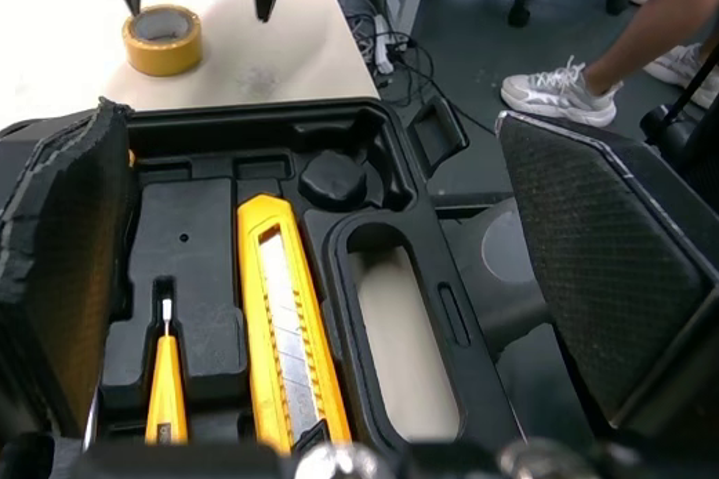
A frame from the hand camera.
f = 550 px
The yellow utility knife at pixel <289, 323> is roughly 0.029m across.
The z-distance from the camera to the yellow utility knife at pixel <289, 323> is 0.219m.
